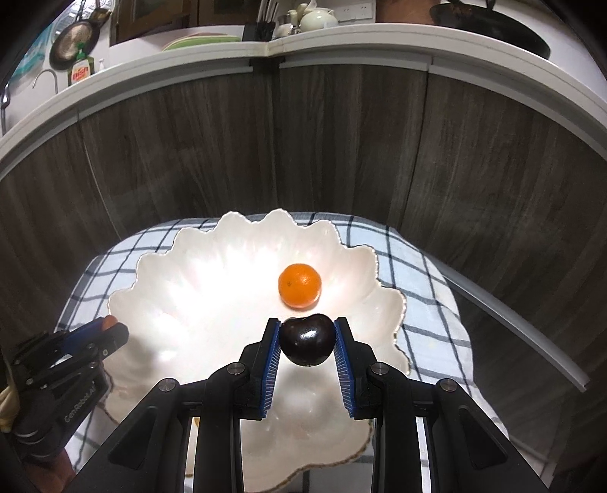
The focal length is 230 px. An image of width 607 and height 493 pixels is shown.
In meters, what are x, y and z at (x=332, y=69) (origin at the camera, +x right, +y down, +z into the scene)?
(0.047, -0.354, 0.321)

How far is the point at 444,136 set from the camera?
10.29 inches

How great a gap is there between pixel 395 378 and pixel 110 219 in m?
0.544

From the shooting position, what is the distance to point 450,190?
0.985ft

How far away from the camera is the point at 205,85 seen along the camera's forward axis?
13.95 inches

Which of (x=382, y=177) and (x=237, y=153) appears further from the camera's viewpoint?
(x=237, y=153)

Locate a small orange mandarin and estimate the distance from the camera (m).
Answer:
(299, 284), 0.230 m

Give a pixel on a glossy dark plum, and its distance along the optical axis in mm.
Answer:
(306, 340), 108 mm

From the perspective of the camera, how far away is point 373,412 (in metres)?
0.061

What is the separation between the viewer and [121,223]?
1.253ft

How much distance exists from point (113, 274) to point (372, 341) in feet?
1.280

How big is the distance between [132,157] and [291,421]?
1.658ft

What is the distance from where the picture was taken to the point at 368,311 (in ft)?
0.687

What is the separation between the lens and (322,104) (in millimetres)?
385

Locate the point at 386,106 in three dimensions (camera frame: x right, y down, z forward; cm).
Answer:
(12.8, -25.1, 30.2)

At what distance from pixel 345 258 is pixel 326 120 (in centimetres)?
32.1

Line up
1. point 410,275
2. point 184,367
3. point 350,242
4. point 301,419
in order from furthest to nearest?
point 350,242 → point 410,275 → point 184,367 → point 301,419

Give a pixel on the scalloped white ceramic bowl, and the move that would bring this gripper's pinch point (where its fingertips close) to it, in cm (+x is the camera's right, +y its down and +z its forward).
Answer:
[159, 265], offset (-17.4, -3.2, 10.8)

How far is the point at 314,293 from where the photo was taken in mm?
233

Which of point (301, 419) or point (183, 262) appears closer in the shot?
point (301, 419)
